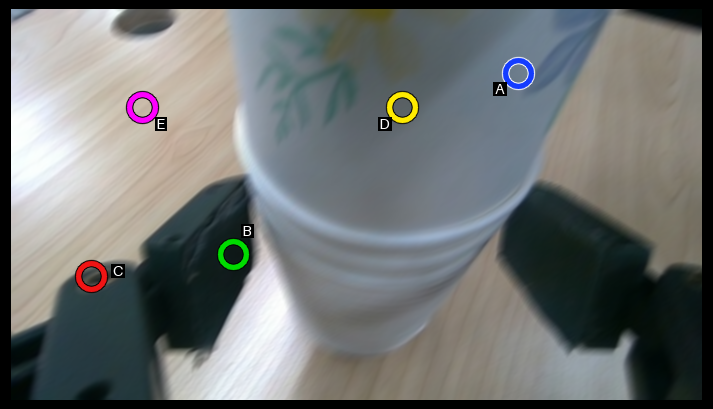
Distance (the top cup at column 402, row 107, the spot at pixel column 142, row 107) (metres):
0.252
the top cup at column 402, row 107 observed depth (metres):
0.050
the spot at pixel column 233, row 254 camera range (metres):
0.090
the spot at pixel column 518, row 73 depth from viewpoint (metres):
0.048
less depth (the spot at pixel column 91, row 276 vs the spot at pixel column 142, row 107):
spot at pixel column 91, row 276
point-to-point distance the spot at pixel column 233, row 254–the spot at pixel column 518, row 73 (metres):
0.074
